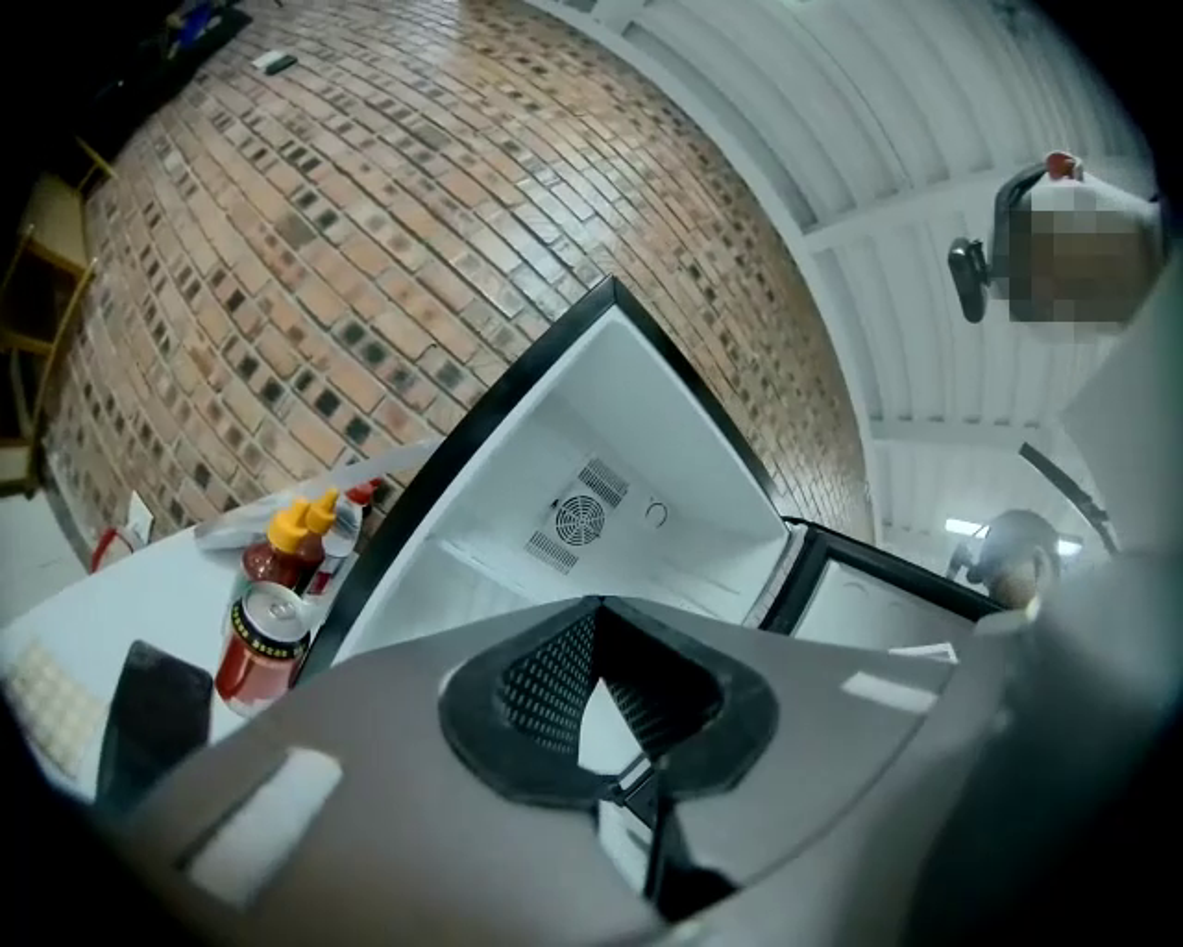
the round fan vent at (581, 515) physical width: 7.5 centimetres
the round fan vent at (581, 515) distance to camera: 43.2 centimetres
